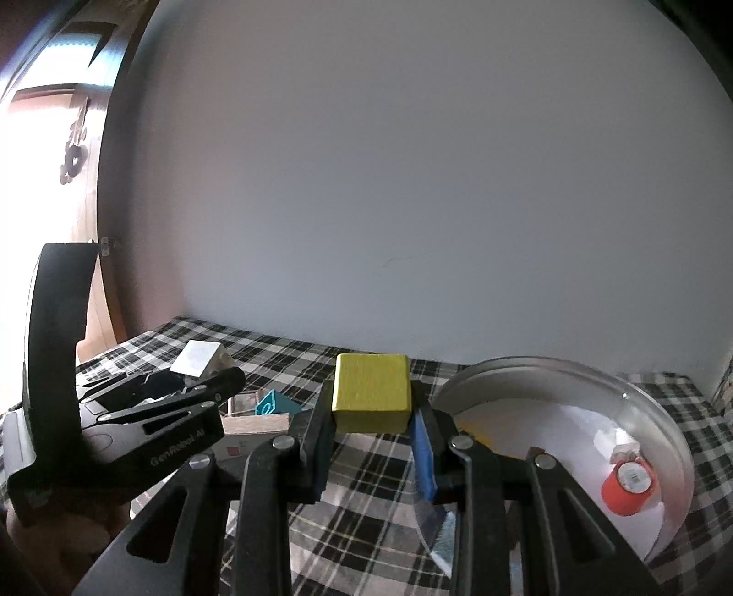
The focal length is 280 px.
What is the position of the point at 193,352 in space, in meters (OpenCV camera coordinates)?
(-0.127, 0.026, 0.174)

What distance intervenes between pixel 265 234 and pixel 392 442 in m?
0.377

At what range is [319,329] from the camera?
0.460 m

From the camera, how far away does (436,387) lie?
341 millimetres

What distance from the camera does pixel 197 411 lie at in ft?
0.382

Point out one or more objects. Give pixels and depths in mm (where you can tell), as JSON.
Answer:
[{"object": "round tin", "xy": [527, 367], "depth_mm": 278}, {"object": "orange roll", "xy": [628, 488]}, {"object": "teal brick", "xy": [270, 406], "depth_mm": 251}, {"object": "yellow cube", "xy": [371, 394], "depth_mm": 97}, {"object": "wooden block", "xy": [257, 424], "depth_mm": 219}, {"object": "white cube", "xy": [197, 360], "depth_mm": 167}]

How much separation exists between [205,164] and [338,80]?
1.026 ft

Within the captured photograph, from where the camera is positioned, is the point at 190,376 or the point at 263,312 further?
the point at 263,312

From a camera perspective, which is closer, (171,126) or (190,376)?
(190,376)

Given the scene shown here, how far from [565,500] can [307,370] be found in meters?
0.358

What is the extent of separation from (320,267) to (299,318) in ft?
0.323

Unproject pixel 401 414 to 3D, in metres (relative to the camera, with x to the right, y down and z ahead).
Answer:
(0.011, 0.034, 0.094)

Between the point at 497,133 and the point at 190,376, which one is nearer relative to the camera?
the point at 190,376

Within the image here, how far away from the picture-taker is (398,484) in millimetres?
200

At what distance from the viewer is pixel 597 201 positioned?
262 mm

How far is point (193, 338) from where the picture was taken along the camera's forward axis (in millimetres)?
456

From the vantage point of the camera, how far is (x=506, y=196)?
309mm

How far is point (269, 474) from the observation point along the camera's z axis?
0.194 ft
